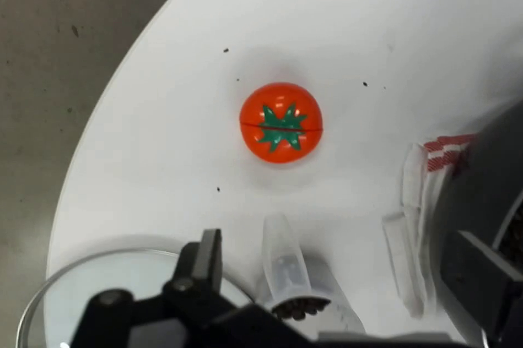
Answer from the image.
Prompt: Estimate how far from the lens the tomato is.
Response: 11.2in

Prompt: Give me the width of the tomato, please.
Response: 2.3in

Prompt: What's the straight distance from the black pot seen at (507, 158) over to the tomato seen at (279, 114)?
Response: 5.7in

